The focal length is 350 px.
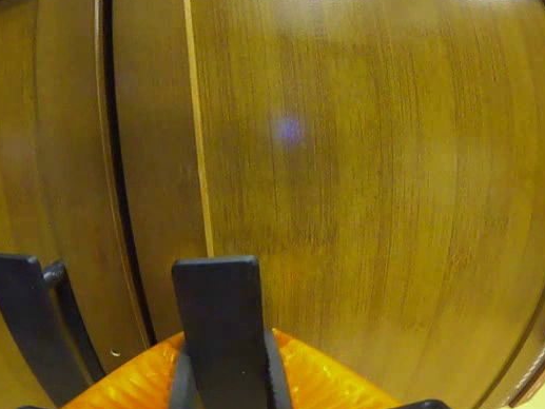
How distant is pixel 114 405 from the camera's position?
0.266 ft

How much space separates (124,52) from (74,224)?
0.294 ft

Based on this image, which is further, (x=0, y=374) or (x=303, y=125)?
(x=0, y=374)

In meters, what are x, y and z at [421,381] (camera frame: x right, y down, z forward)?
(0.108, 0.139, 0.190)

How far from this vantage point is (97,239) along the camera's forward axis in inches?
5.30

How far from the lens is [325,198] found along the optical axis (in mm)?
143

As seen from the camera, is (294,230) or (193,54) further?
(294,230)

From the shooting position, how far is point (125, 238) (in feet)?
0.457

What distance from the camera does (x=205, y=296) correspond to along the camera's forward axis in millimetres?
120

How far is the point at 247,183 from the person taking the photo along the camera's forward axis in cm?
13.8

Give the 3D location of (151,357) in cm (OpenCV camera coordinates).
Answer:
(-4.6, 7.1, 11.7)

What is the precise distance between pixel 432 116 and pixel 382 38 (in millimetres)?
44

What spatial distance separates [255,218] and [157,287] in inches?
2.24

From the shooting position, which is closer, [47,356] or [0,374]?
[47,356]

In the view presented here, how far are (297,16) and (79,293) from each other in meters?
0.176

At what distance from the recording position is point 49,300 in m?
0.117

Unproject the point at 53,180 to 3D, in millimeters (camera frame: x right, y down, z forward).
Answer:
(-97, -11, 127)

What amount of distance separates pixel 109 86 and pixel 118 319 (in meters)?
0.125

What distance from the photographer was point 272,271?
0.501 feet

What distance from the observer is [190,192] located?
132mm

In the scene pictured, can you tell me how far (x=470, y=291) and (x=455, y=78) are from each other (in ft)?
0.431
